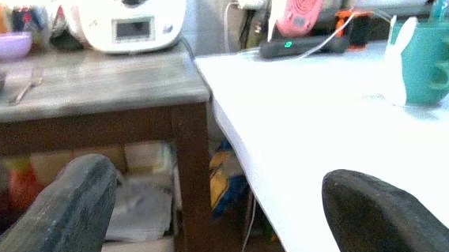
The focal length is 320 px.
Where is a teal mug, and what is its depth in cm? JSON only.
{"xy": [418, 45], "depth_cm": 35.0}
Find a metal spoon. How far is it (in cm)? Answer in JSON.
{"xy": [36, 75], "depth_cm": 74.2}
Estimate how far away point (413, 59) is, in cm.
35.9
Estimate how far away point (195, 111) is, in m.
0.538
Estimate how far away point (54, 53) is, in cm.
100.4
